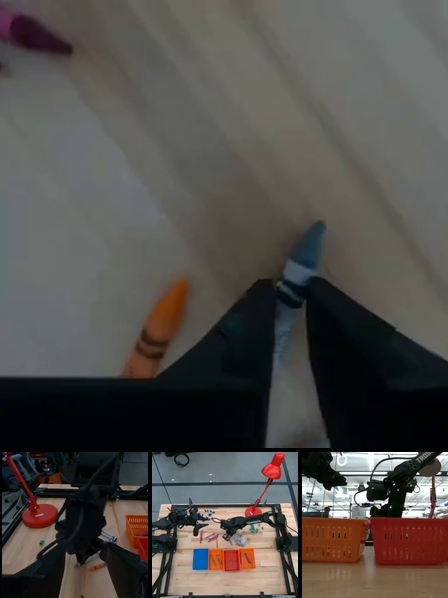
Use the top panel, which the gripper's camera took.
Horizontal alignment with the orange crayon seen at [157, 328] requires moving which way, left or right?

left

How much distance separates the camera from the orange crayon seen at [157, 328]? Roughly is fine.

5 in

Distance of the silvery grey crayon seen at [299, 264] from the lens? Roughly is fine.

4 in

